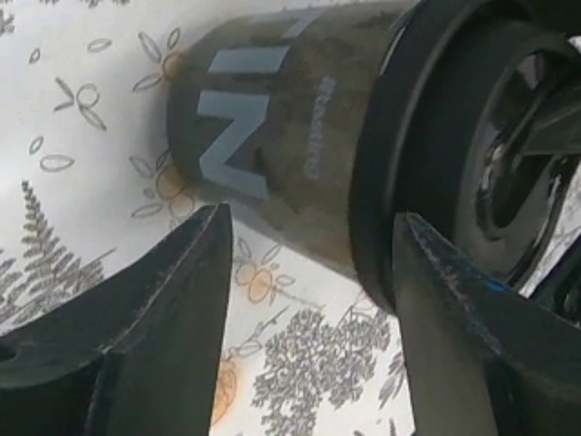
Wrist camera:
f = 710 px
Check the photo: how much farther is point <77, 169> than point <113, 311>?
A) 4.6 in
B) 7.7 in
C) 12.9 in
A
Check the photo: how much farther is point <260, 318> than point <336, 35>?
A) 0.6 in
B) 2.2 in
C) 4.2 in
D) 1.1 in
C
Check the photo: how much farther is point <186, 193> than point <64, 378>?
A) 6.9 in
B) 4.5 in
A
Camera distance of point <37, 17>?
A) 7.4 in
B) 13.6 in
A
